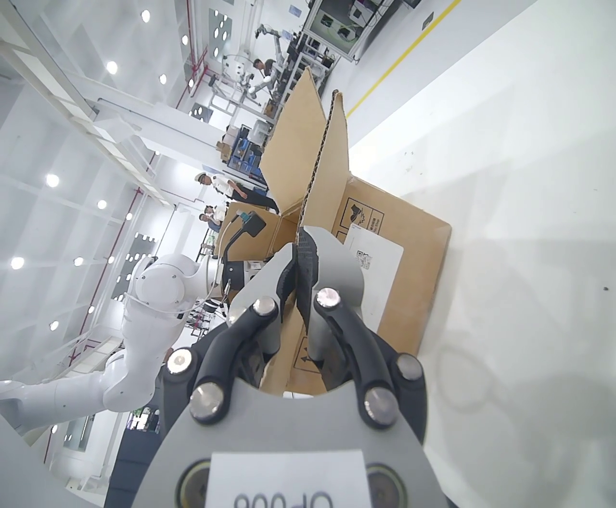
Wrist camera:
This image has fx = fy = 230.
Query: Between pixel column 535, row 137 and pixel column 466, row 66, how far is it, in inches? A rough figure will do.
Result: approx. 8 inches
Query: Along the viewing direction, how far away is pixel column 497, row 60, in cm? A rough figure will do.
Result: approx. 28 centimeters
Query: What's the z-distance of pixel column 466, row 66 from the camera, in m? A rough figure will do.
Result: approx. 0.34 meters
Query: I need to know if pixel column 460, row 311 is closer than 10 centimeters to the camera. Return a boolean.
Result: false
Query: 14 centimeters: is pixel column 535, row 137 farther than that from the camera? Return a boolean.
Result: true
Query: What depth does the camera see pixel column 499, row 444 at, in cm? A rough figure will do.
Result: approx. 16 centimeters
